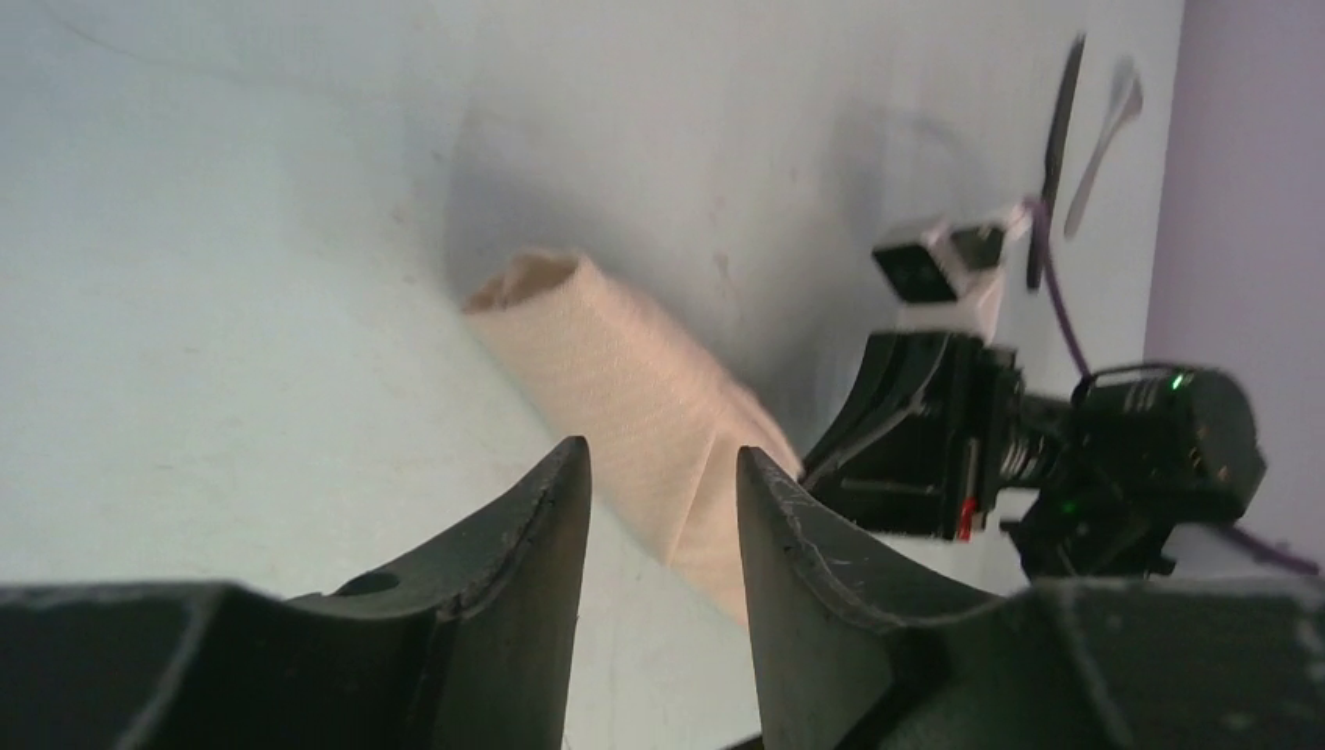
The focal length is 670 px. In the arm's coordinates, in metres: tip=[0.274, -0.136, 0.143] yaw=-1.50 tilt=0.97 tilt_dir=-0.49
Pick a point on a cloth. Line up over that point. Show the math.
Cloth: pixel (627, 386)
Where the gripper would land: (443, 394)
Error right in the picture ~ 0.048 m
Error up in the picture ~ 0.005 m
Picture right, in the arm's axes = (cos(yaw), sin(yaw)) = (cos(-1.50), sin(-1.50)) = (0.071, -0.997)
Picture up, in the arm's axes = (-sin(yaw), cos(yaw)) = (0.997, 0.071)
Move = error right * picture right + error up * picture up = 0.048 * (0.071, -0.997) + 0.005 * (0.997, 0.071) = (0.008, -0.048) m
Goal = tip + move = (0.274, -0.136) + (0.008, -0.048) = (0.282, -0.184) m
Distance to move = sqrt(0.008**2 + (-0.048)**2) = 0.049 m
Lined up before moving (within 0.02 m)? 0.049 >= 0.02, so no
